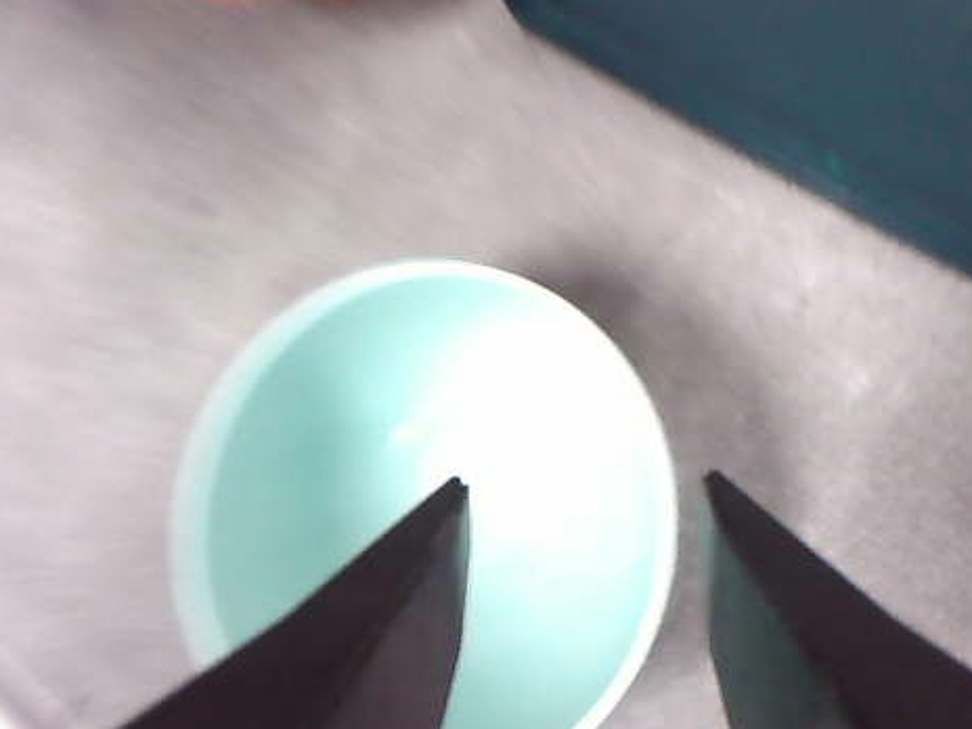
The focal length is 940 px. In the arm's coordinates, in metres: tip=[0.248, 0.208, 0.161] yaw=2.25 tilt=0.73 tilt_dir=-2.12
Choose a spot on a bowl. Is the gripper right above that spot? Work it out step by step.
Bowl: at (323, 482)
Where the gripper would land: (731, 548)
Gap right in the picture ~ -0.106 m
Gap up in the picture ~ 0.016 m
Picture right, in the arm's axes = (cos(yaw), sin(yaw)) = (cos(2.25), sin(2.25)) = (-0.628, 0.778)
Picture up, in the arm's axes = (-sin(yaw), cos(yaw)) = (-0.778, -0.628)
Move = gap right * picture right + gap up * picture up = -0.106 * (-0.628, 0.778) + 0.016 * (-0.778, -0.628) = (0.054, -0.093) m
New position = tip + move = (0.248, 0.208) + (0.054, -0.093) = (0.302, 0.115) m
Length of the move = sqrt(0.054**2 + (-0.093)**2) = 0.108 m
Lined up (within 0.02 m)? 0.108 >= 0.02, so no
